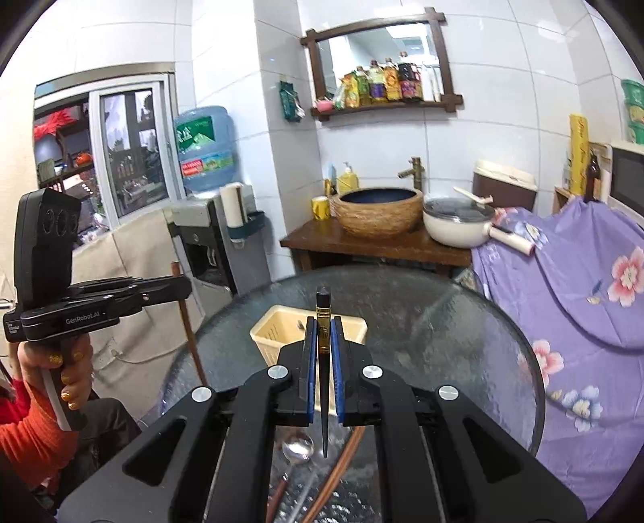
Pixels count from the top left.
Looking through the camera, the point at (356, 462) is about 0.26 metres away.
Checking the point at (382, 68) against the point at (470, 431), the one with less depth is the point at (470, 431).
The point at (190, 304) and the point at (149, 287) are 1.28 metres apart.
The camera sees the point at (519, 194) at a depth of 0.72 metres.
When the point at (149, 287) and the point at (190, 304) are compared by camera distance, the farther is the point at (190, 304).
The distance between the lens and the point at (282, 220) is 1.13 metres.
